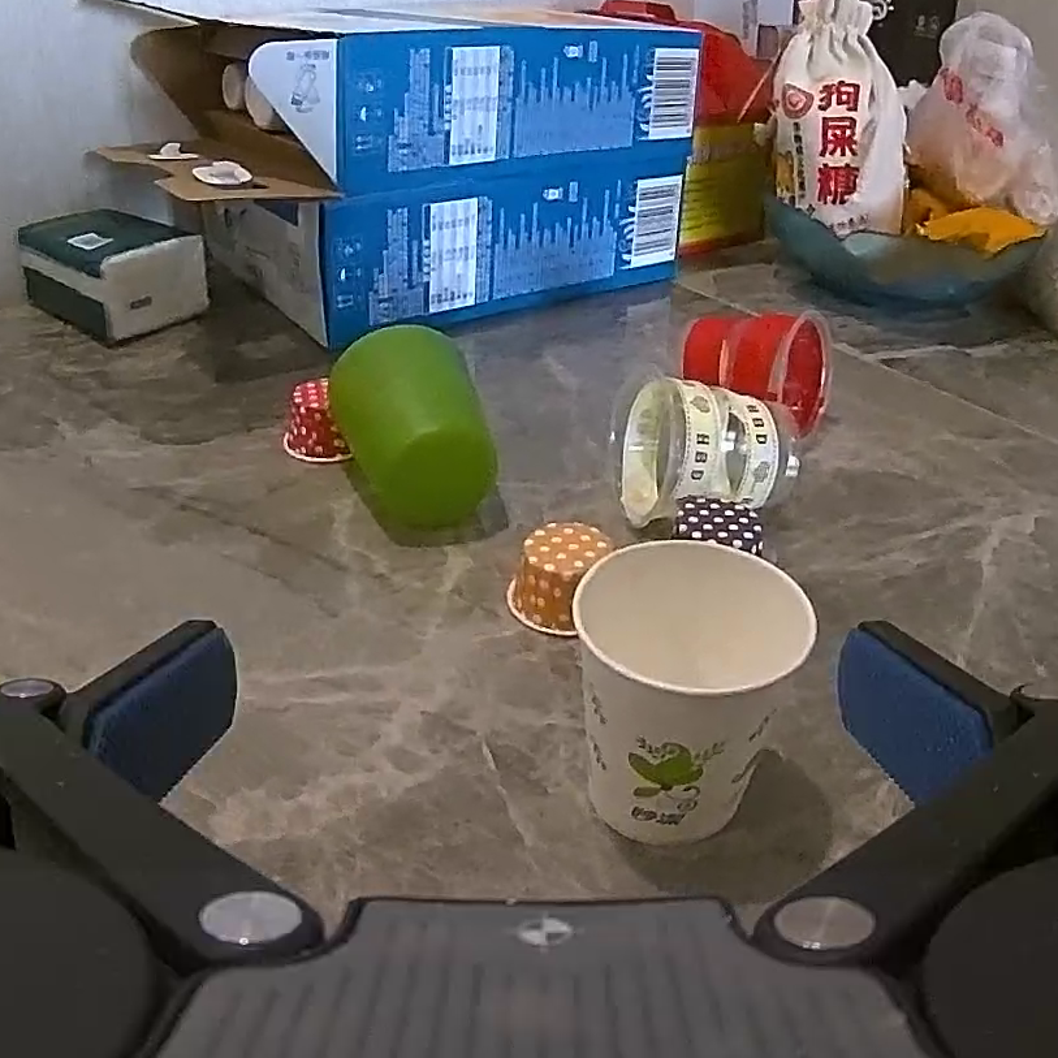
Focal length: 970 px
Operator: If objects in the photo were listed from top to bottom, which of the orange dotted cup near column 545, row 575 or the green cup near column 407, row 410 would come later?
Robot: The orange dotted cup.
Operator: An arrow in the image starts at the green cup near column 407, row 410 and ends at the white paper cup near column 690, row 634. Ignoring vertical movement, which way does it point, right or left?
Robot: Right.
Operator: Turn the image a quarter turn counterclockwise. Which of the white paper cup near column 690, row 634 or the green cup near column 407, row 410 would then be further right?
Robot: The white paper cup.
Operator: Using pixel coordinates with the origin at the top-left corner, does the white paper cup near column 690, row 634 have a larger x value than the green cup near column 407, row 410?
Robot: Yes.
